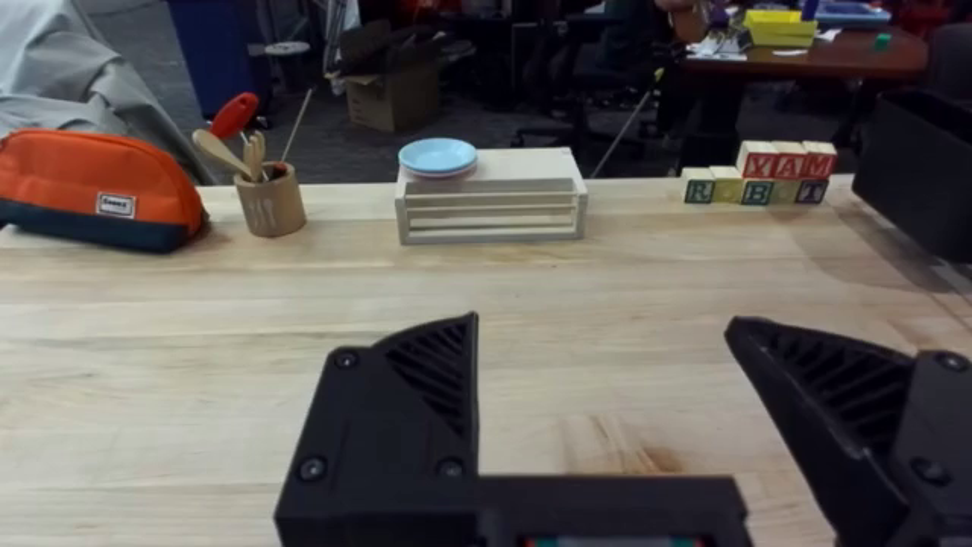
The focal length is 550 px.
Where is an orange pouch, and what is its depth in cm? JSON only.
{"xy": [96, 189], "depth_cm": 53.7}
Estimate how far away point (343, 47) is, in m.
2.95
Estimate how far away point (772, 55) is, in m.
1.57
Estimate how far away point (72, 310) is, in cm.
47.7
